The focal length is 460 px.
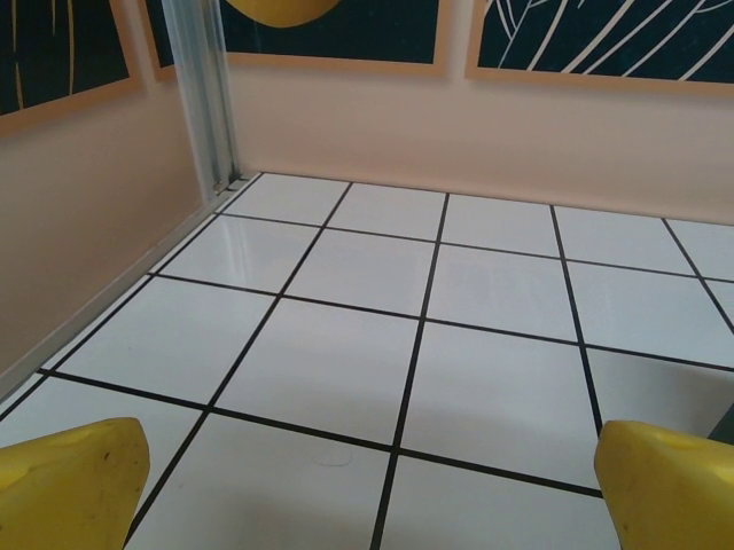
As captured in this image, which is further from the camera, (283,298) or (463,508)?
(283,298)

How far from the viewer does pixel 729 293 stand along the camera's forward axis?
0.325 meters

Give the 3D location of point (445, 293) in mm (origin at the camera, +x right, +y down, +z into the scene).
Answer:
(57, 11, 320)

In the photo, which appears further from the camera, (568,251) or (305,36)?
(305,36)

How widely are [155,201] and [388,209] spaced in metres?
0.217

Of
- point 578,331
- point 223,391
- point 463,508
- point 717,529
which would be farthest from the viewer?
point 578,331

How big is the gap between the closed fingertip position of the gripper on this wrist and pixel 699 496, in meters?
0.055

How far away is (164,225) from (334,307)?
231mm

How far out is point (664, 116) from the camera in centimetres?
40.9

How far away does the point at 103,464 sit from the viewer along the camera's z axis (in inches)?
3.13

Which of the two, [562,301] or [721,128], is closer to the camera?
[562,301]

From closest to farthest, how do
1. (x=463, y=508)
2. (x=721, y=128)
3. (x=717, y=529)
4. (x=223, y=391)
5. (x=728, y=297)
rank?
(x=717, y=529) < (x=463, y=508) < (x=223, y=391) < (x=728, y=297) < (x=721, y=128)

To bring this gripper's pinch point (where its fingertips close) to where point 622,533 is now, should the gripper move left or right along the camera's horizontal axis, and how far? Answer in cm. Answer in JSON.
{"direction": "right", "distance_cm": 4.8}

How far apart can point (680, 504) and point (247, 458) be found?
0.604 ft

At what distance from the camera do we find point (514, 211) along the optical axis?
425 millimetres

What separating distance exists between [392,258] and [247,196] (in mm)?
176

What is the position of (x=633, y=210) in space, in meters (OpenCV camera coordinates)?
(0.268, -0.067, 0.448)

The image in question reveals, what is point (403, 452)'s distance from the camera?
8.57 inches

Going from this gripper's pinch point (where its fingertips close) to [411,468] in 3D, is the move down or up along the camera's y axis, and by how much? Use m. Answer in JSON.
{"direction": "down", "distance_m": 0.055}

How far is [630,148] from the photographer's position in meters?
0.429

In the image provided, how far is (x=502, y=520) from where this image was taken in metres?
0.191

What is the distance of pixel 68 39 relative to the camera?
324mm

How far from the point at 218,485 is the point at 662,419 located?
224mm

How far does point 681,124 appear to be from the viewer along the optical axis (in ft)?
1.343

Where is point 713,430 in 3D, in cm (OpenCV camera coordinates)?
(17.5, 7.7, 22.5)

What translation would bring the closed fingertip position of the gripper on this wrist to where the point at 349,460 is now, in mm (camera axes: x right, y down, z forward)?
(-9, 52, 120)
